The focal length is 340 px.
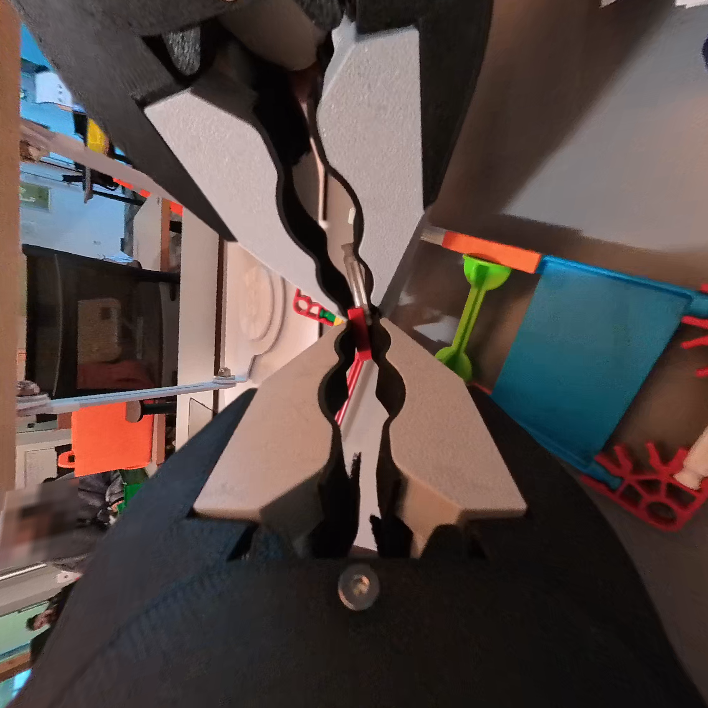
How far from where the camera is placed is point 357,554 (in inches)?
7.57

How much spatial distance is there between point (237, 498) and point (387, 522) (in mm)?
130

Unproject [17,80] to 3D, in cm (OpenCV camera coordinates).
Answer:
(-15.4, -12.5, 15.8)

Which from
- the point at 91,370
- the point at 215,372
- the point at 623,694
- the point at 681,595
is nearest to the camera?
the point at 623,694

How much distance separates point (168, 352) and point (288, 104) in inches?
52.47

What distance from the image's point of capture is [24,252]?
95.6 cm

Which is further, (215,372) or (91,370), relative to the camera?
(91,370)

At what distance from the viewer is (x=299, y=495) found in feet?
0.219

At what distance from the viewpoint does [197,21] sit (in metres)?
0.064

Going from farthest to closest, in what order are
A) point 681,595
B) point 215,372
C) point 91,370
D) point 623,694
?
point 91,370, point 215,372, point 681,595, point 623,694

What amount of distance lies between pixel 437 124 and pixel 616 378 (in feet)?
0.283

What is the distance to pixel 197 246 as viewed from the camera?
0.447m

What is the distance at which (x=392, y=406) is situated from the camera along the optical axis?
10.5 cm

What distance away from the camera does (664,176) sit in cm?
9.6

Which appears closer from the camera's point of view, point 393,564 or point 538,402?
point 393,564

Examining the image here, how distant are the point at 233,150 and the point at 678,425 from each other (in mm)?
143

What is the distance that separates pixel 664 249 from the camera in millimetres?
96

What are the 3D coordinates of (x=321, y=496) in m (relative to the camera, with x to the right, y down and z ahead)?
(-0.007, 0.030, 0.070)

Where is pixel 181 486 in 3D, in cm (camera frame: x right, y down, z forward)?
(-3.5, 2.7, 6.8)

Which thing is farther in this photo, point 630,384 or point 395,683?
point 630,384

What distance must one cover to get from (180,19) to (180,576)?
0.098 m

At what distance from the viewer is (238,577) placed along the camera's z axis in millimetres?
51

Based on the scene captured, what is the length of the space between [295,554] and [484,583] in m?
0.035
